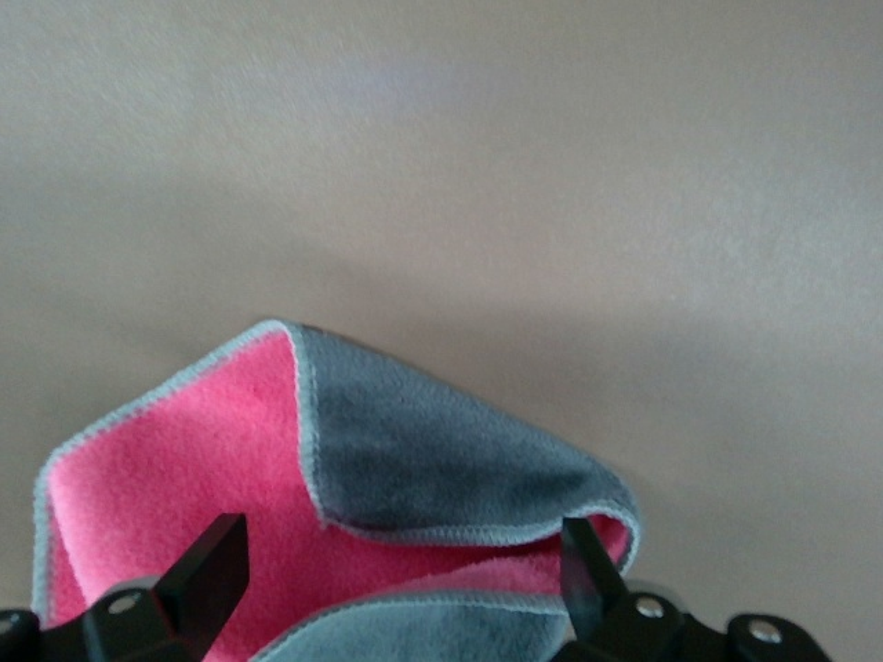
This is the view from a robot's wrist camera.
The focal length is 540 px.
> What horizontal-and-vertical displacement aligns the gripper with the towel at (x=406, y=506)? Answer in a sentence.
The gripper is lined up with the towel once it moves 0.1 cm to the left and 0.4 cm up.
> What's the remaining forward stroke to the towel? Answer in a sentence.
The fingertips would draw level with the towel after a forward move of 0.6 cm.
